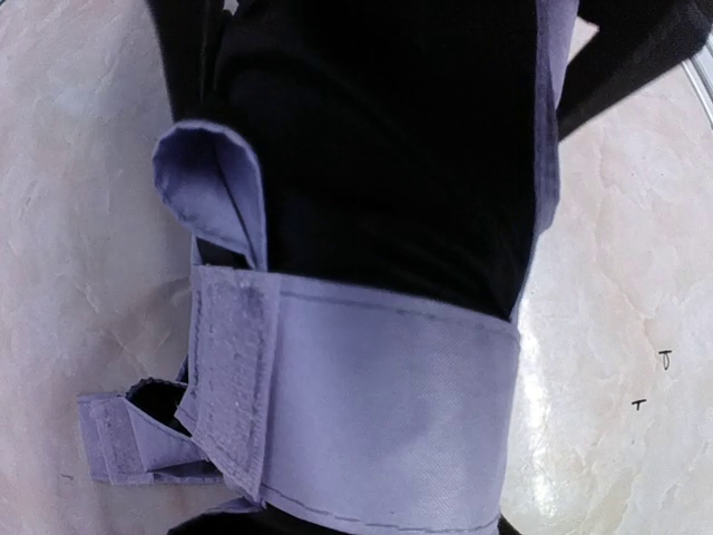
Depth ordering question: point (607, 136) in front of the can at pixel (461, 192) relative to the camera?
Not in the image.
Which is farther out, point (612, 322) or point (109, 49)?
Point (109, 49).
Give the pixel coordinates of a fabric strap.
(368, 418)
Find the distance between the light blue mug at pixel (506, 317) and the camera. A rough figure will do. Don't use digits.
Not visible.
